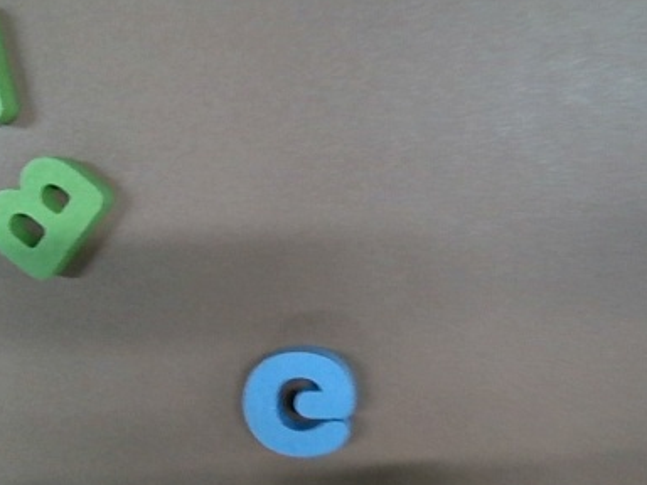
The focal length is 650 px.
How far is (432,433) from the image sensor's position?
0.189 metres

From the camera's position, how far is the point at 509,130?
18.0 cm

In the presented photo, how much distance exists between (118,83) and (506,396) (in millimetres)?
141

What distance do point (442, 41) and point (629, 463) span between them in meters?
0.135

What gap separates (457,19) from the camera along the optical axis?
17.8cm

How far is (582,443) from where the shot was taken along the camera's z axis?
187mm

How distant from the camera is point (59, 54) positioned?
184mm

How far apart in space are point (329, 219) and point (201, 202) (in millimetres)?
36

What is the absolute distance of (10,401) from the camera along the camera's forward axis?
0.194 m

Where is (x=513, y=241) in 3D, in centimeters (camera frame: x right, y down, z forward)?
(5.4, 0.0, 18.2)

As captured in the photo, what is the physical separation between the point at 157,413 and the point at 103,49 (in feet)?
0.339

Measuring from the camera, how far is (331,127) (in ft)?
0.597

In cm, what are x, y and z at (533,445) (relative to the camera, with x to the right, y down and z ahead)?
(6.3, 6.1, 18.8)

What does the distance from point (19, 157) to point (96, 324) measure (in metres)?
0.051

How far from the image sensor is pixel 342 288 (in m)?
0.186

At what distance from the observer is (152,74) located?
183 mm

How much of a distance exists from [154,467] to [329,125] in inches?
4.46

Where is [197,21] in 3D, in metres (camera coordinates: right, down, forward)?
(-0.033, -0.059, 0.181)
